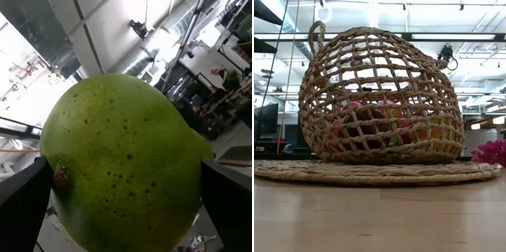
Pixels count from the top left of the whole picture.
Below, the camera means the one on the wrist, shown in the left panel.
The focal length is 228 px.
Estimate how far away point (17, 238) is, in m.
0.072
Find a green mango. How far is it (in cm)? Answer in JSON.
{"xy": [124, 164], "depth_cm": 8.5}
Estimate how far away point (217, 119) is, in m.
4.496
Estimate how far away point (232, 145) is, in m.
3.912
